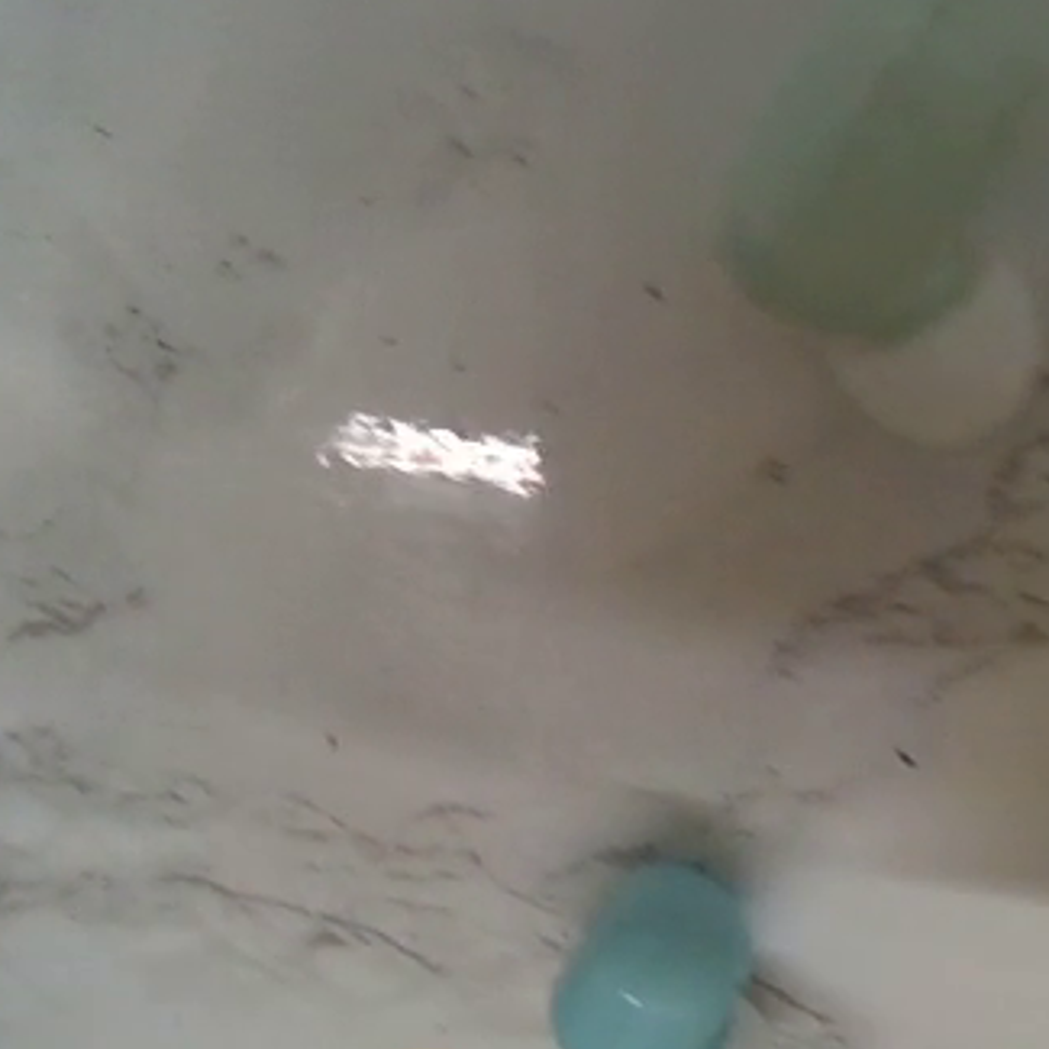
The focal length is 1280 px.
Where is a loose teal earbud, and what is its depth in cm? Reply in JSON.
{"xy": [650, 973], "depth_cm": 10.5}
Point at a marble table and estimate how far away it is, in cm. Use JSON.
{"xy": [30, 495], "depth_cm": 10.8}
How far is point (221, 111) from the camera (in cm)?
8.6
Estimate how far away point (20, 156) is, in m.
0.091
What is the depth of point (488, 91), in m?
0.082
